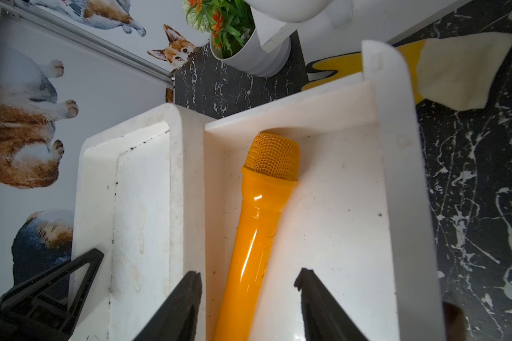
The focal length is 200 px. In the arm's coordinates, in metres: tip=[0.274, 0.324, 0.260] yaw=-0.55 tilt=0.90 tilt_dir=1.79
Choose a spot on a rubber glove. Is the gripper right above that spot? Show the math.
Rubber glove: at (463, 71)
Spot straight below the gripper: (316, 250)
Gap right in the picture ~ 0.109 m
Gap up in the picture ~ 0.167 m
Picture right, in the arm's axes = (cos(yaw), sin(yaw)) = (cos(-0.55), sin(-0.55)) = (0.853, -0.523)
Picture up, in the arm's axes = (-sin(yaw), cos(yaw)) = (0.523, 0.853)
Move = gap right * picture right + gap up * picture up = 0.109 * (0.853, -0.523) + 0.167 * (0.523, 0.853) = (0.180, 0.085) m
New position = tip + move = (0.274, 0.324) + (0.180, 0.085) = (0.454, 0.409) m
Length of the move = sqrt(0.180**2 + 0.085**2) = 0.199 m
Lined up (within 0.02 m)? 0.199 >= 0.02, so no
